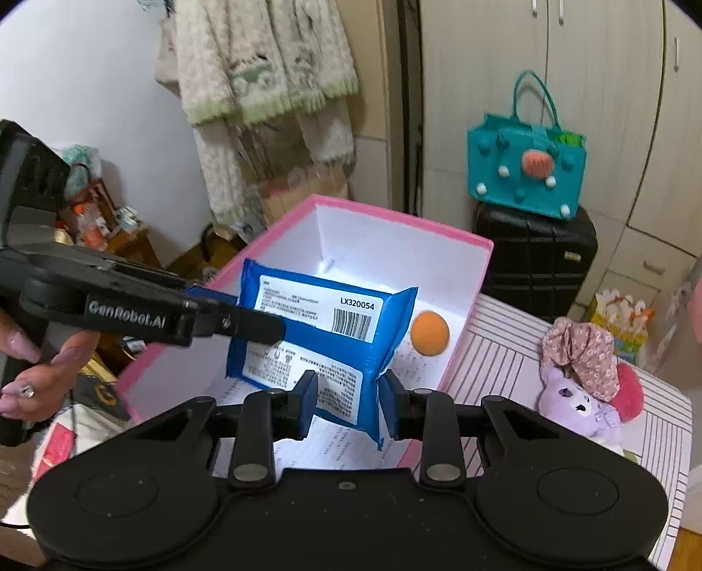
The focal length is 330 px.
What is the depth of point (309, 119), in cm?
97.8
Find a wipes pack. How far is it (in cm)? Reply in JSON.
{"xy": [345, 332], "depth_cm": 15.8}
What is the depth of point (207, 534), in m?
0.041
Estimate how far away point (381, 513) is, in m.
0.049
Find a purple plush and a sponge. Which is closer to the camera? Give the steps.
Purple plush: at (564, 403), depth ≈ 22.3 cm
Sponge: at (430, 336), depth ≈ 30.4 cm
Compare the depths: 22.3 < 30.4
Answer: purple plush
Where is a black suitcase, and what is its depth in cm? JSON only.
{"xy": [542, 258], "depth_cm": 72.3}
